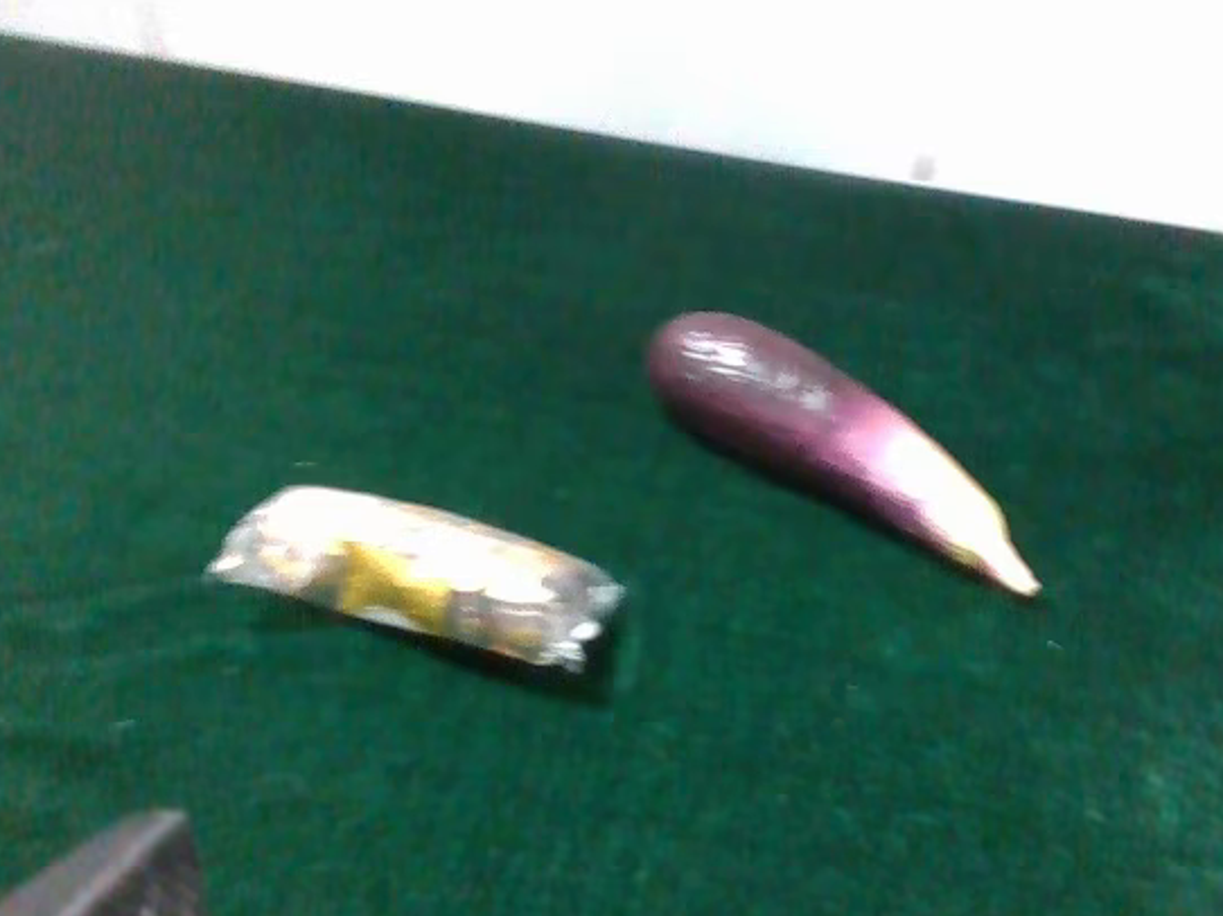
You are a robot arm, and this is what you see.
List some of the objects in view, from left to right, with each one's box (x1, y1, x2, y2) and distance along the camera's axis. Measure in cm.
clear plastic snack package: [208, 485, 625, 672], 45.6 cm
purple eggplant: [648, 311, 1040, 596], 50.8 cm

